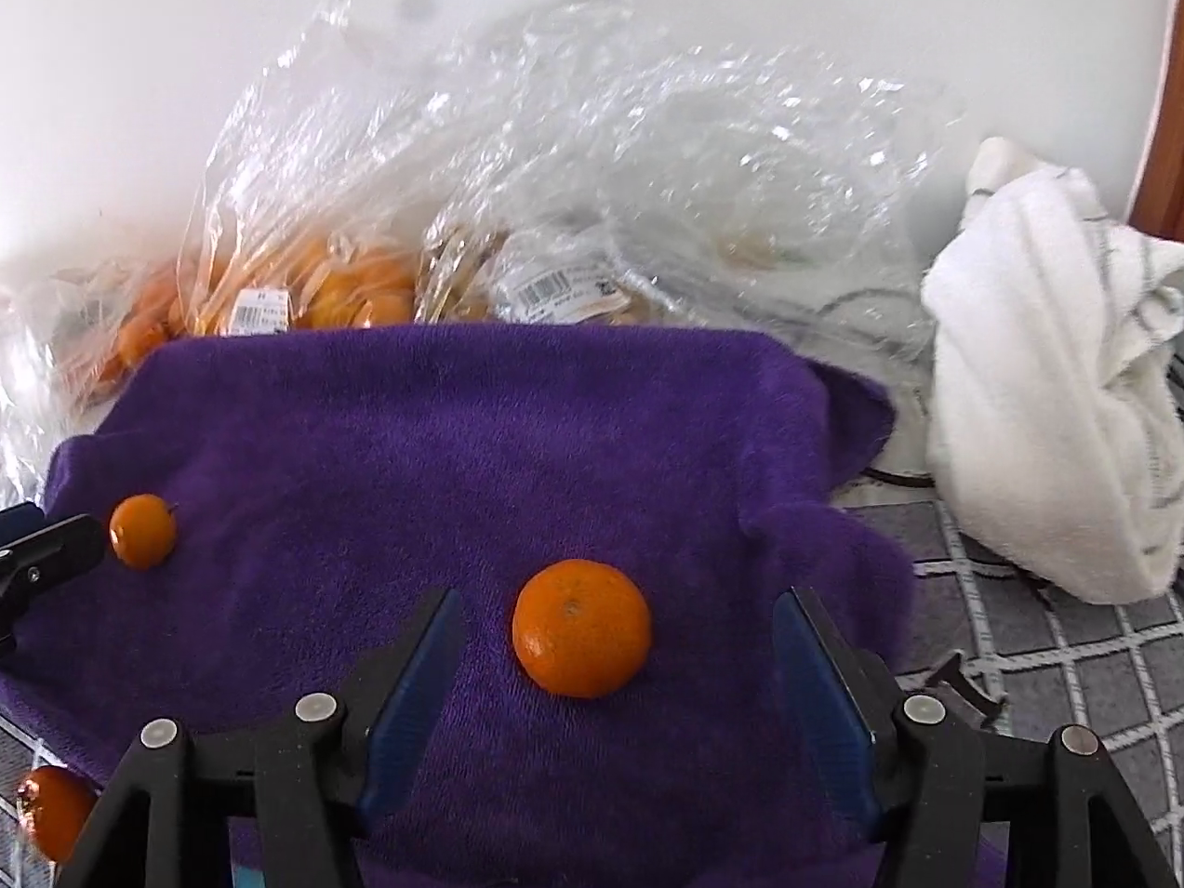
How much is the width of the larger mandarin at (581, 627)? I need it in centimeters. roughly 3.9 cm
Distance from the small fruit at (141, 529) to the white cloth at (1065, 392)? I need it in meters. roughly 0.354 m
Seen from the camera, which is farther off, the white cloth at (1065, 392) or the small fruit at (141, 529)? the small fruit
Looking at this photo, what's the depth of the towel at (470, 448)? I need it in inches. roughly 8.9 in
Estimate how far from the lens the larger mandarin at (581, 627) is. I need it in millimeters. roughly 148 mm
